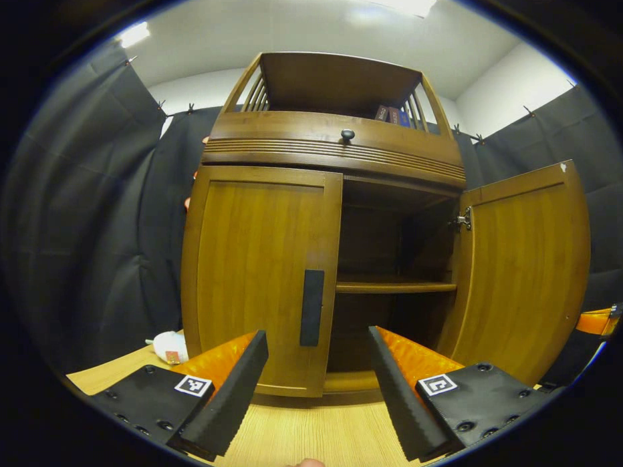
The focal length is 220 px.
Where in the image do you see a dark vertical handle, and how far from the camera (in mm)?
(312, 308), 337 mm

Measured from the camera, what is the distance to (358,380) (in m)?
0.397

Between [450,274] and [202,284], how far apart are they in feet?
1.677

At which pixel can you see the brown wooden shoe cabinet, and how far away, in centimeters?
(330,151), 37.7 centimeters

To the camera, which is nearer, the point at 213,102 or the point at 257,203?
the point at 257,203

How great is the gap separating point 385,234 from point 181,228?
0.950 m

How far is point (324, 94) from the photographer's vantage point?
0.701m

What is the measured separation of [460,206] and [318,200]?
31.0 centimetres

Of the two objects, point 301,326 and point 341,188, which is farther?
point 341,188

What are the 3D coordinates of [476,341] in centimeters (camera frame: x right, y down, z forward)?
(32.6, 24.5, 27.5)

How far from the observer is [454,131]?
3.269ft

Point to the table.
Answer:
(317, 433)

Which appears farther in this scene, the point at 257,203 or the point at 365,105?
the point at 365,105

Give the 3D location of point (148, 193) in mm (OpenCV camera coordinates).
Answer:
(-876, -242, 882)

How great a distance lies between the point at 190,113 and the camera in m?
0.994

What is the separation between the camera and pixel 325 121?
1.275ft

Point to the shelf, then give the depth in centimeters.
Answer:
(396, 286), 36.1 centimeters

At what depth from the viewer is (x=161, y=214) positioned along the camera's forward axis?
935mm

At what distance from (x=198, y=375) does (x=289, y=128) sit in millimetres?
447

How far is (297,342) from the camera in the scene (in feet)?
1.139

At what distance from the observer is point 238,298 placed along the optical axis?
34.9cm
